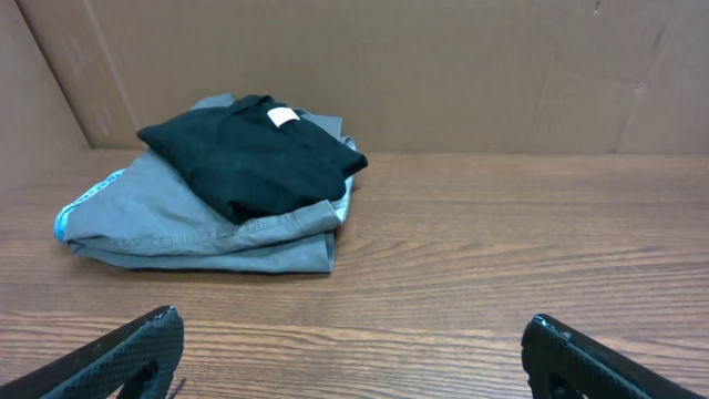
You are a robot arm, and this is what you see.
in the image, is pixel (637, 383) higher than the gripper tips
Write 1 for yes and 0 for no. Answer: 0.
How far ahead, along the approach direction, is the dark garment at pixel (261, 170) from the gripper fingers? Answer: 26.6 cm.
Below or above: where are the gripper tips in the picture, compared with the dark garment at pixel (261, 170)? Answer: Below.
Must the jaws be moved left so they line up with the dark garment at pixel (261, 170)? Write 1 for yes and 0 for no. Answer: 1
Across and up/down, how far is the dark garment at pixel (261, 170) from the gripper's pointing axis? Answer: Left 9.4 cm / down 5.9 cm.
